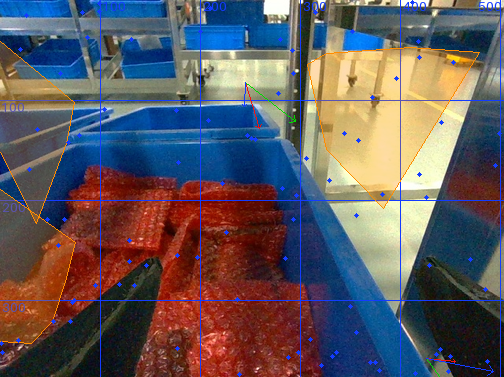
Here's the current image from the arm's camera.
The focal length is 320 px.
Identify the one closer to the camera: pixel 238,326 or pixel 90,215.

Pixel 238,326

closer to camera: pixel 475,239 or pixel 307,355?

Pixel 475,239

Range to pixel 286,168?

About 41.1 centimeters

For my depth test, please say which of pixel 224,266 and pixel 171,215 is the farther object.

Pixel 171,215

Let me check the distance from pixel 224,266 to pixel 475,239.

About 24.5 centimeters

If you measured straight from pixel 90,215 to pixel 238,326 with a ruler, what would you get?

About 28.3 centimeters

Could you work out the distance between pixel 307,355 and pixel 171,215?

About 25.9 centimeters

